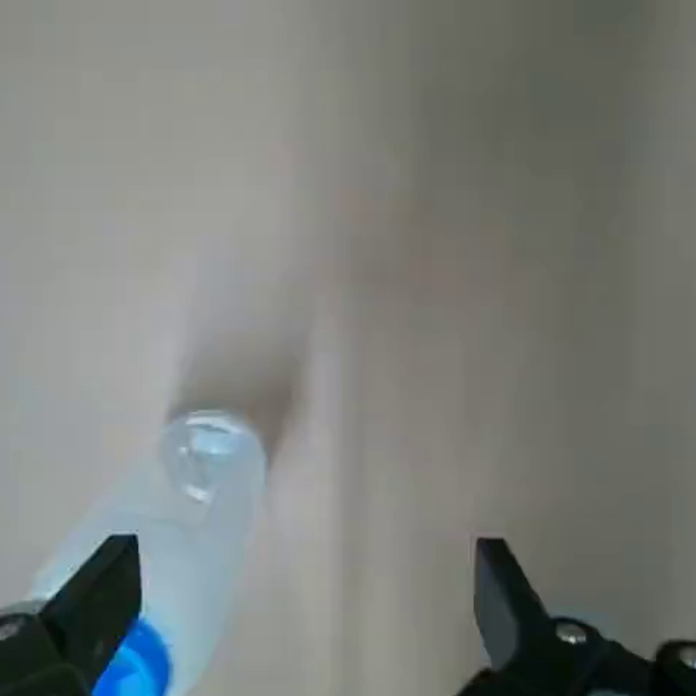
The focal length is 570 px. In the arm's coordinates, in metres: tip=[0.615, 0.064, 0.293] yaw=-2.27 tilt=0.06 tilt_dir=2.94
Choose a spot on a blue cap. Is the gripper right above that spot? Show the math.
Blue cap: at (134, 680)
Going straight down, the gripper lands at: (326, 361)
Gap right in the picture ≈ -0.072 m
Gap up in the picture ≈ -0.083 m
Picture right, in the arm's axes = (cos(yaw), sin(yaw)) = (cos(-2.27), sin(-2.27)) = (-0.644, -0.765)
Picture up, in the arm's axes = (-sin(yaw), cos(yaw)) = (0.765, -0.644)
Move = gap right * picture right + gap up * picture up = -0.072 * (-0.644, -0.765) + (-0.083) * (0.765, -0.644) = (-0.017, 0.109) m
Goal = tip + move = (0.615, 0.064) + (-0.017, 0.109) = (0.598, 0.173) m
Distance to move = sqrt((-0.017)^2 + 0.109^2) = 0.110 m
Lined up (within 0.02 m)? 0.110 >= 0.02, so no
